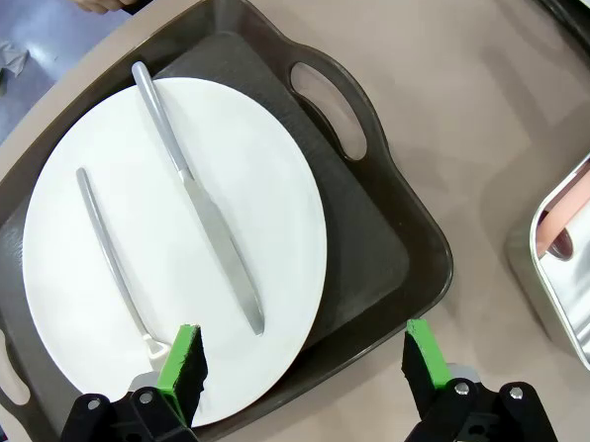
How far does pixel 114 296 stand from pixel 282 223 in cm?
13.8

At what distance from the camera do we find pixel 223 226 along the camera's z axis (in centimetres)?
23.3

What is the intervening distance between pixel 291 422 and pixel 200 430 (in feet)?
0.21

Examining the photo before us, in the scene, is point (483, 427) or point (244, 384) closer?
point (483, 427)

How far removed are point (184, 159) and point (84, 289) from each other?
129 millimetres

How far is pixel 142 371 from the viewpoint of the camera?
0.23 meters

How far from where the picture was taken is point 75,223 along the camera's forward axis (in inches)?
9.92

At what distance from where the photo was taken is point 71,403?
0.24m

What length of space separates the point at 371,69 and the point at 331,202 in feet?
0.35

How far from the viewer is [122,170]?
0.25 metres

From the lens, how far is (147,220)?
24.4 centimetres

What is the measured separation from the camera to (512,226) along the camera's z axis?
8.81 inches

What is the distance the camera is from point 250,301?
0.742 ft

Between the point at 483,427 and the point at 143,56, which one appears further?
the point at 143,56

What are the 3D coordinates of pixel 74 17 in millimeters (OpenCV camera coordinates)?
(-1016, -949, 1248)

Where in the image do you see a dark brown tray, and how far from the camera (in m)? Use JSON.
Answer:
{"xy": [379, 256], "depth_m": 0.231}

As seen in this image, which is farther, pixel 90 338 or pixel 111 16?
pixel 111 16

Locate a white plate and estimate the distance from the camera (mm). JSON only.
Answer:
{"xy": [270, 186], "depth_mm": 229}

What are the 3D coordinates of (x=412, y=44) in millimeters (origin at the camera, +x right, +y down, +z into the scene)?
(92, -141, 251)
